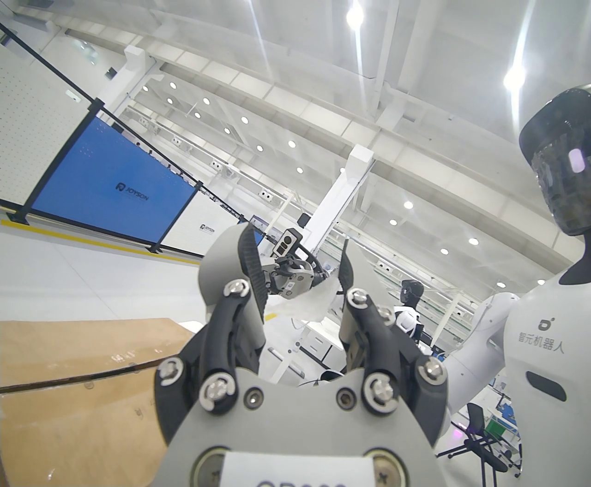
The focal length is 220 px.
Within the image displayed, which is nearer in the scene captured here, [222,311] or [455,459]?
[222,311]

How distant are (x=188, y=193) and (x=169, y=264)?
0.991m

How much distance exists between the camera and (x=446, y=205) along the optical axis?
4708 millimetres

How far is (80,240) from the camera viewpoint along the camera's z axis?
1.966 meters

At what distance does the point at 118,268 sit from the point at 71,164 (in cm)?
96.4

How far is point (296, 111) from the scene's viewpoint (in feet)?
15.619

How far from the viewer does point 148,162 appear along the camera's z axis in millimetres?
2281

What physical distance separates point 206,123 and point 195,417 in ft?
27.531

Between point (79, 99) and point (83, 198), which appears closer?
point (79, 99)

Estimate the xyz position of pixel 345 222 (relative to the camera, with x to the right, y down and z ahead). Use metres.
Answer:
(1.361, -0.646, 6.950)

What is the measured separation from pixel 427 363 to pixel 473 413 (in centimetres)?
376.1

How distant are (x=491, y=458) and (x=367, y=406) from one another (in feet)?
12.611

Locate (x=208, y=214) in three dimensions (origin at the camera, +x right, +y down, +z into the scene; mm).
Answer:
(-1507, -469, 3542)

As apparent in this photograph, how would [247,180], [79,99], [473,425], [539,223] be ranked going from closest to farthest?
[79,99], [473,425], [539,223], [247,180]

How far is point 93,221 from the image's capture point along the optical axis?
82.76 inches

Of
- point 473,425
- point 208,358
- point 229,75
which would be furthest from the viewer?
point 229,75

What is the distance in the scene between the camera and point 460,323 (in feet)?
18.970

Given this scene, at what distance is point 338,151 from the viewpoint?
5.113 m

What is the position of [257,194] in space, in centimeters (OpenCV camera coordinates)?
(-139.3, -153.3, 690.7)

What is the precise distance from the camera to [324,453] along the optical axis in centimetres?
4.8

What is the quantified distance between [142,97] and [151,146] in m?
6.774

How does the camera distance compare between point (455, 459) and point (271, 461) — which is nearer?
point (271, 461)

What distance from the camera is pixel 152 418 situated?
0.233 m
